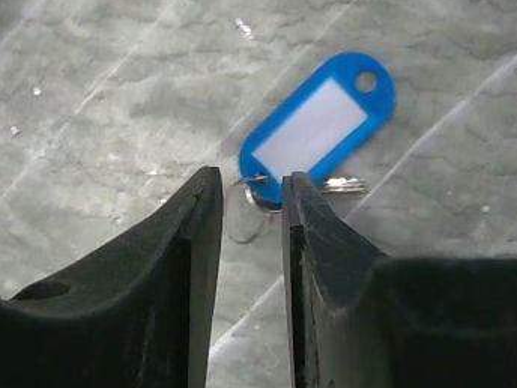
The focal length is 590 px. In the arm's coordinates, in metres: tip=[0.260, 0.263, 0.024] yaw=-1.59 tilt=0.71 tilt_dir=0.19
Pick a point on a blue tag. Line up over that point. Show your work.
Blue tag: pixel (344, 100)
Going straight down, the gripper lands at: (271, 162)
Offset right in the picture ≈ 0.020 m
Offset up in the picture ≈ 0.018 m
Picture right, in the arm's axes = (cos(yaw), sin(yaw)) = (cos(-1.59), sin(-1.59)) = (-0.019, -1.000)
Picture up, in the arm's axes = (-sin(yaw), cos(yaw)) = (1.000, -0.019)
Move = offset right · picture right + offset up · picture up = 0.020 · (-0.019, -1.000) + 0.018 · (1.000, -0.019) = (0.018, -0.020) m
Goal = tip + move = (0.260, 0.263) + (0.018, -0.020) = (0.278, 0.243) m
Distance to move = √(0.018² + (-0.020)²) = 0.027 m
Lined up already (within 0.02 m)? 0.027 ≥ 0.02, so no
